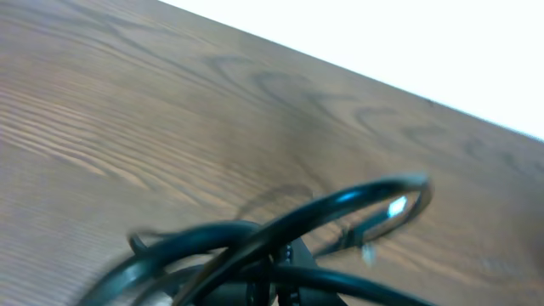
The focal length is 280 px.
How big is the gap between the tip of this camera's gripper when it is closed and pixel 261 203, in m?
0.332

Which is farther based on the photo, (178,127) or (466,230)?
(466,230)

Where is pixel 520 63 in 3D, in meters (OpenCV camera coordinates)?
(0.416, -0.152, 0.461)

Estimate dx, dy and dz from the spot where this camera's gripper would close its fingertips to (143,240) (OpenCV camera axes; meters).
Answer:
(-0.176, 0.085, 0.276)

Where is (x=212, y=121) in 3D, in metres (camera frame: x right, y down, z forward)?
(-0.101, -0.054, 0.459)

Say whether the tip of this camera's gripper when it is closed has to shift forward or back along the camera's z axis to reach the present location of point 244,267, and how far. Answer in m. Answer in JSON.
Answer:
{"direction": "back", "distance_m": 0.024}

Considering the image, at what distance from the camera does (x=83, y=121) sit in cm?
41.6

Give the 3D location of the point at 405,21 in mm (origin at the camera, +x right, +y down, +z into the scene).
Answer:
(215, -215, 447)

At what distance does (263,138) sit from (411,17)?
30.8cm

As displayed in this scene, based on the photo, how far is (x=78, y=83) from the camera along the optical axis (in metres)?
0.436

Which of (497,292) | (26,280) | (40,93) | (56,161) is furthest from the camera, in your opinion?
(497,292)

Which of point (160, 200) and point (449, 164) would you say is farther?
point (449, 164)

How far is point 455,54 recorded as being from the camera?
476 millimetres

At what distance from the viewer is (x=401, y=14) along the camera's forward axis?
439 millimetres

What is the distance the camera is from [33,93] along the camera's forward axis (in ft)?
1.363

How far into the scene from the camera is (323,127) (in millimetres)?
500

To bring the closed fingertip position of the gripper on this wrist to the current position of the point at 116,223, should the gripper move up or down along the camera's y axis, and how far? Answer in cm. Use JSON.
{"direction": "down", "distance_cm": 6.1}

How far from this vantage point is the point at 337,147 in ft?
1.604

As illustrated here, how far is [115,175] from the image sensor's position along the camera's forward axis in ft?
1.297

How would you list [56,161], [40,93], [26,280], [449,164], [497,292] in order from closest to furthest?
1. [26,280]
2. [56,161]
3. [40,93]
4. [497,292]
5. [449,164]

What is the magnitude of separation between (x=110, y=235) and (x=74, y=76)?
265 millimetres

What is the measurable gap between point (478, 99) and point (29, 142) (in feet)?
2.565

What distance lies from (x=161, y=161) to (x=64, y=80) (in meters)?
0.206

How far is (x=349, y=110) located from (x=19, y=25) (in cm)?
58.3

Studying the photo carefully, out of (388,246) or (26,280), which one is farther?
(388,246)

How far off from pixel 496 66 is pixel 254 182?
1.530 feet

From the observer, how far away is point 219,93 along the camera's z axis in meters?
0.482
